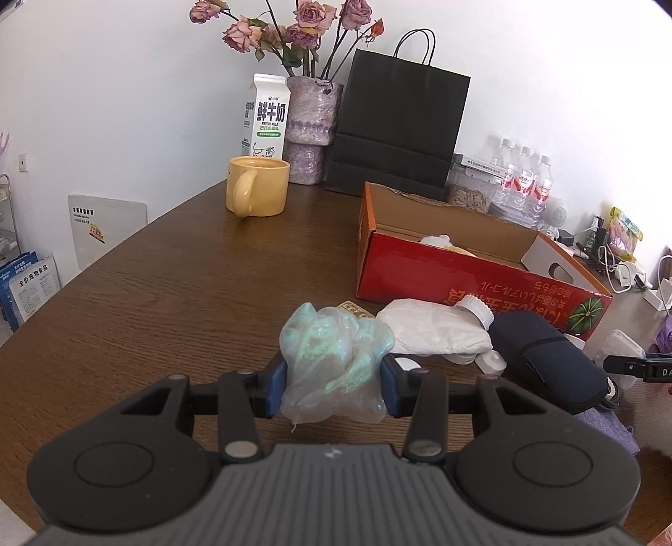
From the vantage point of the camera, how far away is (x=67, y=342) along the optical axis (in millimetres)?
180

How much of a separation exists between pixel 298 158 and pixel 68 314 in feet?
1.852

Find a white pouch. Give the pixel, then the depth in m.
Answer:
(433, 328), 0.254 m

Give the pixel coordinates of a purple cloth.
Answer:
[605, 429]

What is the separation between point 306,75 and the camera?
551 mm

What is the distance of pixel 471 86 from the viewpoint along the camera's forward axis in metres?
0.618

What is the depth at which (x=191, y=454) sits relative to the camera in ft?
0.173

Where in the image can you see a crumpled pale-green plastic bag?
[336,355]

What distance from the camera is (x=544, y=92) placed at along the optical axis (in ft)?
1.915

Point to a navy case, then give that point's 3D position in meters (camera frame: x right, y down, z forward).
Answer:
(546, 357), at (0.172, 0.063, 0.207)

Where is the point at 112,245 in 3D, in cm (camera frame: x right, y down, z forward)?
(-79.5, -12.7, 92.0)

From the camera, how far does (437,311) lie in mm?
277

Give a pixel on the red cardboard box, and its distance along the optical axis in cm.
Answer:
(462, 277), 28.3 cm

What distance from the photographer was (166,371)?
190 millimetres

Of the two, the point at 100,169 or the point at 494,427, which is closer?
the point at 494,427

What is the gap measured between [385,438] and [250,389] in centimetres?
11.8

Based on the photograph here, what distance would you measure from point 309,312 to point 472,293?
0.210 m

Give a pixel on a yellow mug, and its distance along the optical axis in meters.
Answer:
[258, 189], 0.432 meters

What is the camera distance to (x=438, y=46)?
579mm

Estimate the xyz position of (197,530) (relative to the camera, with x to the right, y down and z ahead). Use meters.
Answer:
(-0.022, 0.039, 0.034)

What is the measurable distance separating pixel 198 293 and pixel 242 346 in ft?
0.266

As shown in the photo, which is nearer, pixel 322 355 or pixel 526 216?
pixel 322 355

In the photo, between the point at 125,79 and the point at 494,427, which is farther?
the point at 125,79
